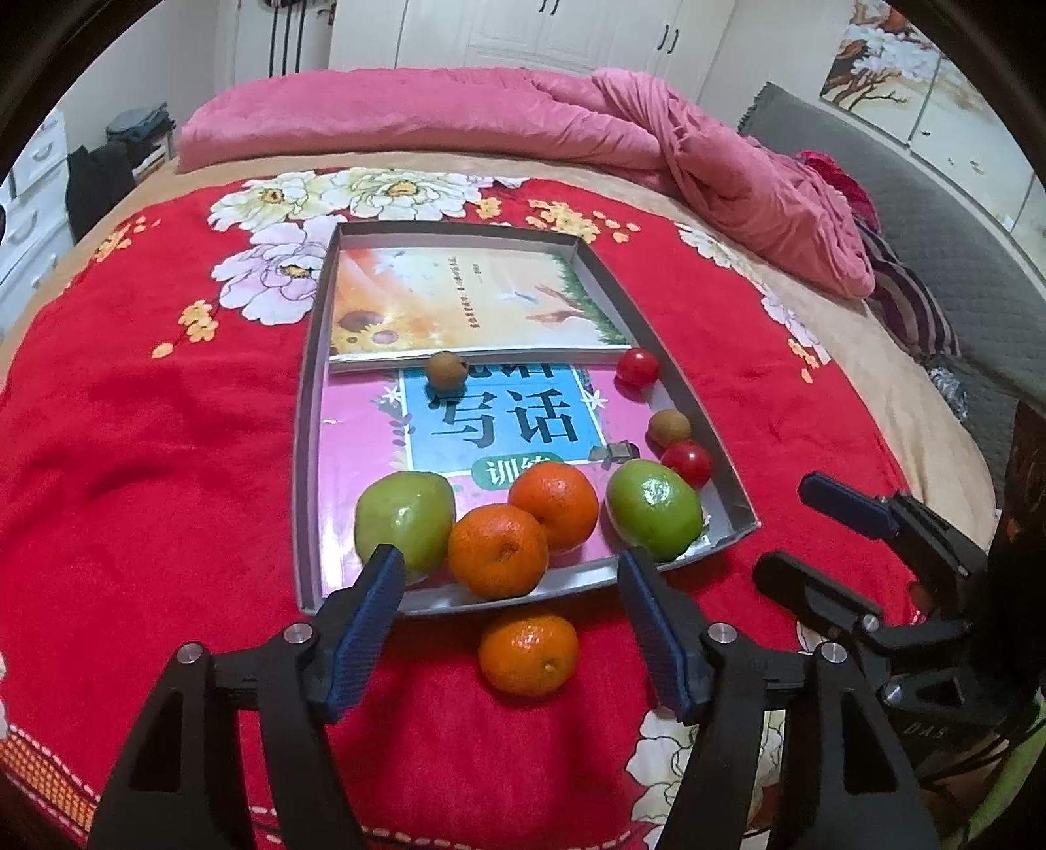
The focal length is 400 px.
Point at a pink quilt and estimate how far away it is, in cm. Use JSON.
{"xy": [619, 122], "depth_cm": 57.9}
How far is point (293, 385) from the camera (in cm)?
20.9
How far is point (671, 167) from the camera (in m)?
0.610
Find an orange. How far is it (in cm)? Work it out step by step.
Pixel: (499, 547)
Endpoints: (447, 557), (546, 545)
Size in pixels = sqrt((546 - 447)**2 + (557 - 545)**2) = 100 px
True size ~ 3.8 cm
Distance from the camera = focal length * true size / size in pixels = 400 * 3.8 / 100 = 15.2 cm
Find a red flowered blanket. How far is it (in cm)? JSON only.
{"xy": [227, 284], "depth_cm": 23.6}
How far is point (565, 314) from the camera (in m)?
0.290
